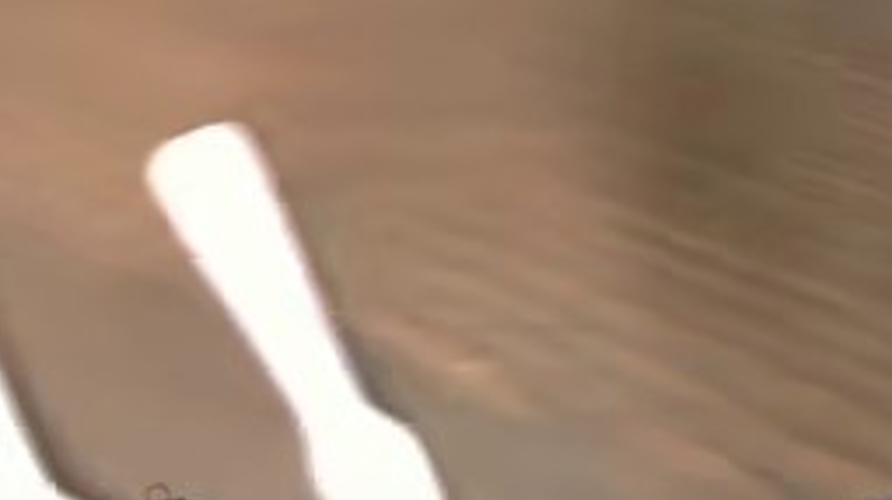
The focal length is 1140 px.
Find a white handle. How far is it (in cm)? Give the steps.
Location: (204, 173)
Opposite edges: (186, 133), (330, 420)
Span in pixels = sqrt((330 - 186)**2 + (420 - 133)**2) = 321 px
Actual span ~ 10.6 cm
Distance from the camera = focal length * actual span / span in pixels = 1140 * 10.6 / 321 = 37.6 cm
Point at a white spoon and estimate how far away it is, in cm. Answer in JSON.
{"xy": [376, 477], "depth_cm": 34.1}
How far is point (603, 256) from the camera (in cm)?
35.8
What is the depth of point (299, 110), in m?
0.375
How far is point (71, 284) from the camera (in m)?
0.361
